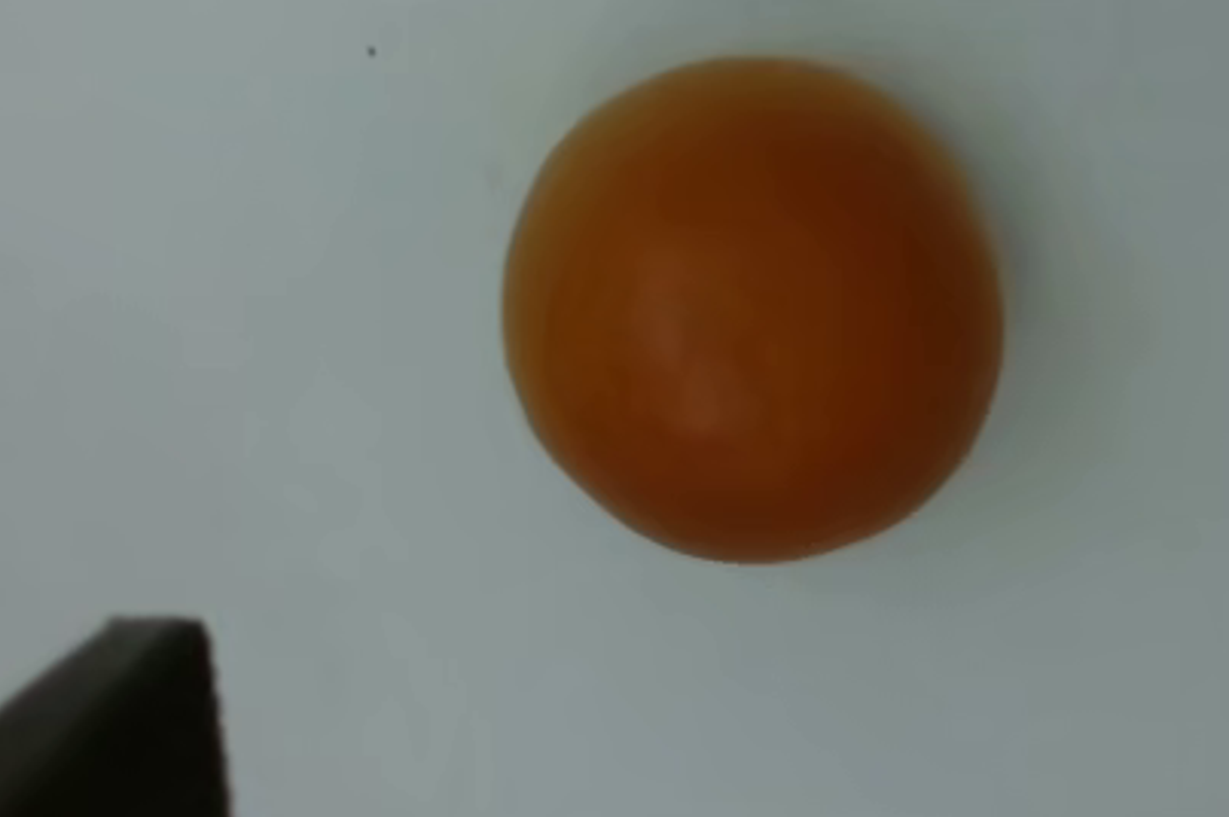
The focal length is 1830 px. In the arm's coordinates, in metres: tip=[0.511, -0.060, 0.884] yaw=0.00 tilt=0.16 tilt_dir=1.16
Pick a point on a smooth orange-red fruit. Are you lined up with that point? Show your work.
Smooth orange-red fruit: pixel (754, 306)
Spot straight below the gripper: (747, 270)
Error right in the image ≈ 0.001 m
Error up in the image ≈ -0.004 m
Image right, in the arm's axes = (cos(yaw), sin(yaw)) = (cos(0.00), sin(0.00)) = (1.000, 0.000)
Image up, in the arm's axes = (-sin(yaw), cos(yaw)) = (0.000, 1.000)
Move = error right × image right + error up × image up = 0.001 × (1.000, 0.000) + (-0.004) × (0.000, 1.000) = (0.001, -0.004) m
Target = tip + move = (0.511, -0.060) + (0.001, -0.004) = (0.512, -0.064) m
Distance to move = √(0.001² + (-0.004)²) = 0.004 m
Lined up (within 0.02 m)? 0.004 < 0.02, so yes
